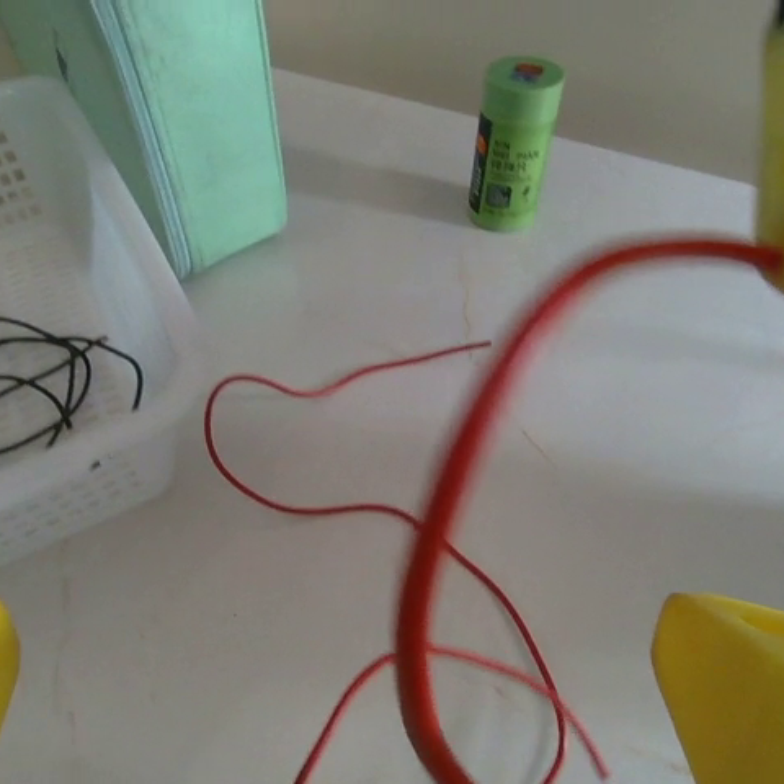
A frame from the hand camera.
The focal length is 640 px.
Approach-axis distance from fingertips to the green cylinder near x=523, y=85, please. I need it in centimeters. It's 37.3 cm.
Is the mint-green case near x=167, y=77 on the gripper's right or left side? Left, judging by the image.
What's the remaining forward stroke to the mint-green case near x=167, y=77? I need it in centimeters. 30.6 cm in the pointing direction.
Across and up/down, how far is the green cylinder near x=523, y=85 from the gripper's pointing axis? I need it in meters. Aligning the claw with the green cylinder near x=523, y=85 in the gripper's own frame takes 0.121 m right and 0.071 m up.
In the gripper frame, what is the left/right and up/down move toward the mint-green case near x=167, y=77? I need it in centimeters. It's 8.6 cm left and 7.5 cm up in the gripper's frame.
